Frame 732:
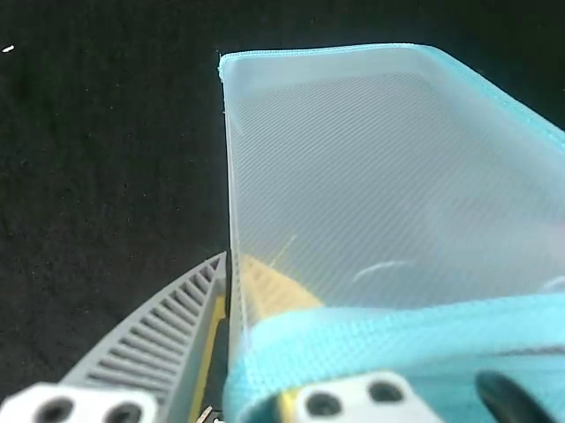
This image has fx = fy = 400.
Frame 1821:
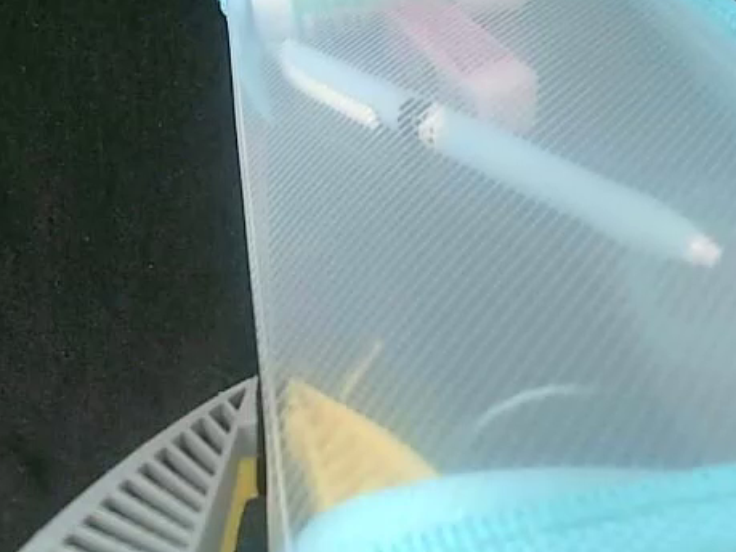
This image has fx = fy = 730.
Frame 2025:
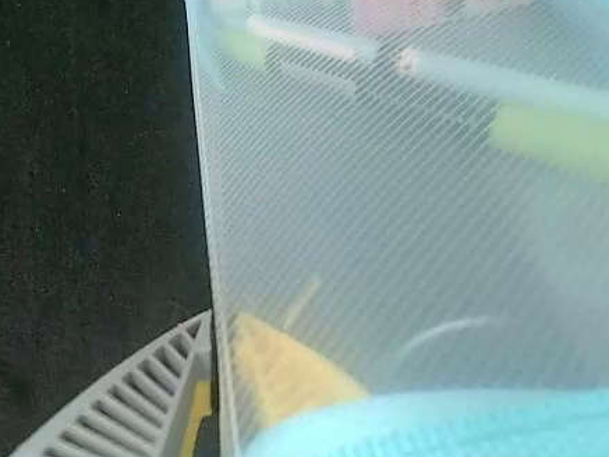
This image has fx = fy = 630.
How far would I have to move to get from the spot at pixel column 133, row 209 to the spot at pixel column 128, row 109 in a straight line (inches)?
1.5 in.
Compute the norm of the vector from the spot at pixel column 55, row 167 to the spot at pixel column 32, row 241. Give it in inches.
1.2 in.
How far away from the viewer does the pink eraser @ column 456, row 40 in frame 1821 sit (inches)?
8.6 in.
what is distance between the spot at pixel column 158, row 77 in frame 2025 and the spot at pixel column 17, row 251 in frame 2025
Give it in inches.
3.4 in.
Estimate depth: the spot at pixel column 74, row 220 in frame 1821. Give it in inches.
9.1 in.
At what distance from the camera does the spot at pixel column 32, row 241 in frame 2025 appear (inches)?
9.3 in.
